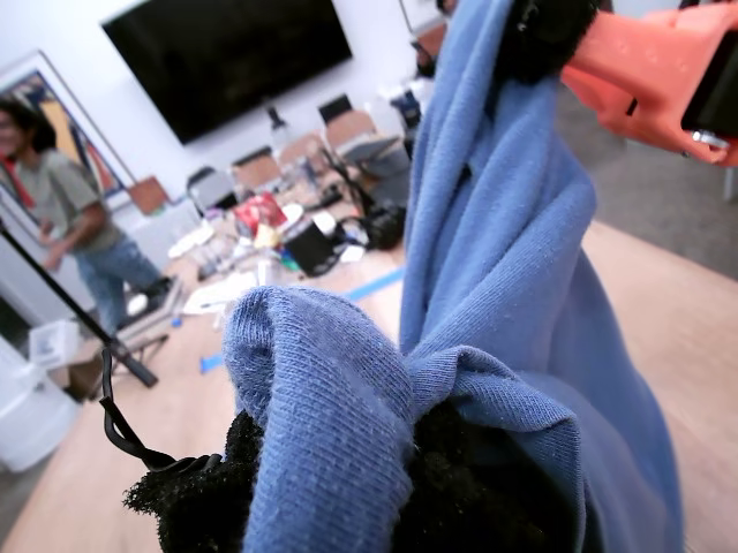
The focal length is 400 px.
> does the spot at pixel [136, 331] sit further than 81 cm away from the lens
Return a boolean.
true
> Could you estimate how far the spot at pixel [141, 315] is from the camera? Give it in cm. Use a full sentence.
Along the camera's viewing axis, the spot at pixel [141, 315] is 103.7 cm out.
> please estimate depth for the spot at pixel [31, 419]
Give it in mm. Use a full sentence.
From where the picture was taken, the spot at pixel [31, 419] is about 1567 mm away.
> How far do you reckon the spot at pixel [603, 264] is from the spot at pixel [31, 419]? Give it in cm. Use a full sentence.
The distance from the spot at pixel [603, 264] to the spot at pixel [31, 419] is 203.3 cm.
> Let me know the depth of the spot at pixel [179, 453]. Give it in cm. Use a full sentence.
Looking through the camera, the spot at pixel [179, 453] is about 61.7 cm away.
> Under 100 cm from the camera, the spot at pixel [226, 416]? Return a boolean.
true
